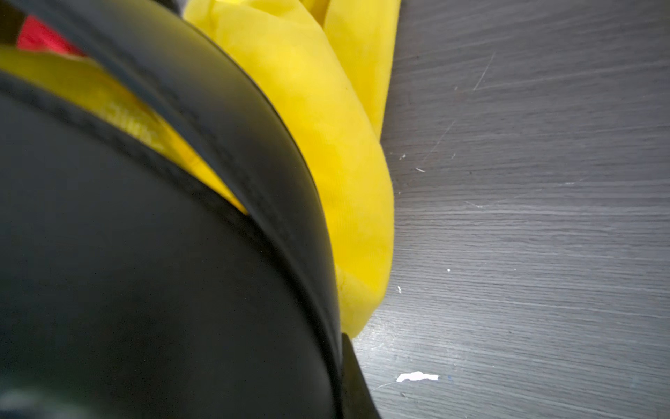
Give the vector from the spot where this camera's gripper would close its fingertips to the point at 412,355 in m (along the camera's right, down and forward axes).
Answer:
(0.076, 0.066, 0.107)

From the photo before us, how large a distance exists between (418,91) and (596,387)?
0.777 ft

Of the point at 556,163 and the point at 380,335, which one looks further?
the point at 380,335

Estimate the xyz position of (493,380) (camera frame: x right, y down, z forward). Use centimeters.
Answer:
(13.3, 12.4, 18.3)

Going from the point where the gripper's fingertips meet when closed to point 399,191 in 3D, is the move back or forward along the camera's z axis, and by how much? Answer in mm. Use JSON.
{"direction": "forward", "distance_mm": 106}

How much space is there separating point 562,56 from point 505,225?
0.115m

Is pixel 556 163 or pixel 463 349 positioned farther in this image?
pixel 463 349

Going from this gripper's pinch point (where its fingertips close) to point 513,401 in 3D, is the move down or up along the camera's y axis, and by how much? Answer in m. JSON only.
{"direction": "down", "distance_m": 0.085}

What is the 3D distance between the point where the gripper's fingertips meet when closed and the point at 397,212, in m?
0.134

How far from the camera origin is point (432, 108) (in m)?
0.191

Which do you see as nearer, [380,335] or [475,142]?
[475,142]

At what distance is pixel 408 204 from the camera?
7.84 inches

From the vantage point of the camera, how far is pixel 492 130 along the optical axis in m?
0.178

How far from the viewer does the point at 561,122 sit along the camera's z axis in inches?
6.47

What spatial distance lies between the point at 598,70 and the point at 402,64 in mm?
128

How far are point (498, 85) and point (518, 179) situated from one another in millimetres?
68

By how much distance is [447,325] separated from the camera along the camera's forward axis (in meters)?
0.193

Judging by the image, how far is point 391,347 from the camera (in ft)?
0.684

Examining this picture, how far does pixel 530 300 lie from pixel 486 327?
0.120 ft

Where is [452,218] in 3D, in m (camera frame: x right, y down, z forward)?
(0.104, 0.006, 0.188)

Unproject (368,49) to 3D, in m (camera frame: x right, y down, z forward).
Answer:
(0.036, -0.122, 0.190)

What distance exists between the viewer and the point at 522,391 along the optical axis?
0.177 meters

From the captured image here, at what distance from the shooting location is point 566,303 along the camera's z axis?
6.57 inches

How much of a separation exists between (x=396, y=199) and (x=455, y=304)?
0.092 metres

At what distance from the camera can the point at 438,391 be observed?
0.197 meters
